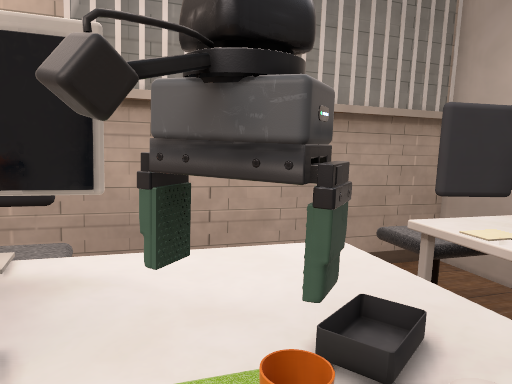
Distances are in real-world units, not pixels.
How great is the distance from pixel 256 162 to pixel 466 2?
13.538ft

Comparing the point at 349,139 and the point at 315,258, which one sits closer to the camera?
the point at 315,258

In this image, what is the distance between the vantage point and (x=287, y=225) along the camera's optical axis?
3274 mm

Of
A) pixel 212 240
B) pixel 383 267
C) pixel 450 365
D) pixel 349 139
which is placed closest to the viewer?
pixel 450 365

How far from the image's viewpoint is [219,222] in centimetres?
306.9

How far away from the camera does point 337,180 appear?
0.20m

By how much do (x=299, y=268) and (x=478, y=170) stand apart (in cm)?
167.2

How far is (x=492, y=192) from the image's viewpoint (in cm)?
227.0

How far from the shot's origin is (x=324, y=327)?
0.63 meters

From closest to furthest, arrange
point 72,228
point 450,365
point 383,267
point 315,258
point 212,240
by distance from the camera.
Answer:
point 315,258
point 450,365
point 383,267
point 72,228
point 212,240

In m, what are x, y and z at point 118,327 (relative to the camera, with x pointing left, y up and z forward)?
(0.235, -0.231, 0.687)

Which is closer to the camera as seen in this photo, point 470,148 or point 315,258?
point 315,258

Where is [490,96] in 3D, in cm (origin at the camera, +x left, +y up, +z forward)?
(-192.7, 78.5, 330.7)

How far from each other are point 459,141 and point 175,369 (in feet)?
6.87

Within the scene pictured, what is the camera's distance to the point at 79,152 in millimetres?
979

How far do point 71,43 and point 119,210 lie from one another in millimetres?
2806

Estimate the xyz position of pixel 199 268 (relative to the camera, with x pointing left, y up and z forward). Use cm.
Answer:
(14.1, -19.1, 100.6)

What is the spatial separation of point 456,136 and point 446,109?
15.6 centimetres

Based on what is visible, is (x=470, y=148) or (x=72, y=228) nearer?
(x=470, y=148)

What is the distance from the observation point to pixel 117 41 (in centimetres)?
256.2

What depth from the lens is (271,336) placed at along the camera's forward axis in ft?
2.22

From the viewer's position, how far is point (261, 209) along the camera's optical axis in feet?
10.42

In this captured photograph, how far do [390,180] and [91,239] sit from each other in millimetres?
2494
